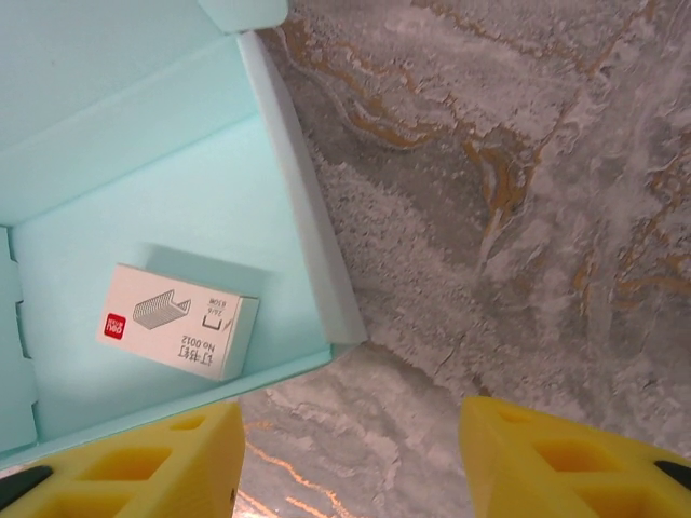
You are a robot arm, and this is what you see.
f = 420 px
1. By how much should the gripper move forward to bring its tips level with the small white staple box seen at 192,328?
Approx. 0.053 metres
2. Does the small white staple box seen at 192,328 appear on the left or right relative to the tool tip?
Left
